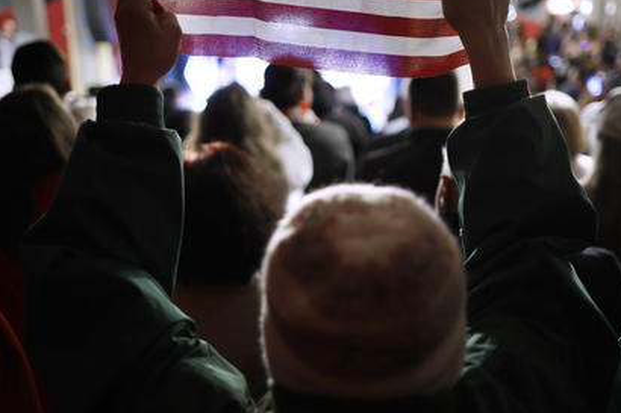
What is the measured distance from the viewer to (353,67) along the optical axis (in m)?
2.01

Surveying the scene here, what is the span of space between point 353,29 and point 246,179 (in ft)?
1.76

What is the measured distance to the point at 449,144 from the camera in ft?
3.67

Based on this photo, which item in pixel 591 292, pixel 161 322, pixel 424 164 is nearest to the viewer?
pixel 161 322

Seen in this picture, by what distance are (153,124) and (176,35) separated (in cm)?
19

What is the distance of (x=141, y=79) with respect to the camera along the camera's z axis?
1.12 m

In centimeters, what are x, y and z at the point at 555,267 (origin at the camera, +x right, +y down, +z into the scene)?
(36, 9, 101)

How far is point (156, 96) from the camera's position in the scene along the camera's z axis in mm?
1100

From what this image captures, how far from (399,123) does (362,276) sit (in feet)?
14.6

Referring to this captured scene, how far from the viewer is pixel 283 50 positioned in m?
2.03

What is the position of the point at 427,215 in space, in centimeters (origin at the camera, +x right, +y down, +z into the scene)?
(14, 1, 83)

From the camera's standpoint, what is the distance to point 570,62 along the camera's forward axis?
37.3 feet

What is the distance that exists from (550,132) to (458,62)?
2.93ft

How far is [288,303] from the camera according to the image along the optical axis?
793 millimetres

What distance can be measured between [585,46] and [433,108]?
38.8 ft

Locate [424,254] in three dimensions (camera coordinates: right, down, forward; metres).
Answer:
(0.13, 0.05, 0.78)

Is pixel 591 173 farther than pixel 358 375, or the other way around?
pixel 591 173

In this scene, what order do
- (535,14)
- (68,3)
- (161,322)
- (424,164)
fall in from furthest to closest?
(535,14), (68,3), (424,164), (161,322)

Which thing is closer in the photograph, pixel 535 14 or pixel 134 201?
pixel 134 201

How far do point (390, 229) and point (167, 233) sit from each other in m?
0.41

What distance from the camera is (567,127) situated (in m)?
2.77

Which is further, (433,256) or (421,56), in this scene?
(421,56)

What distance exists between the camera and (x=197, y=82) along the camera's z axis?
812 cm
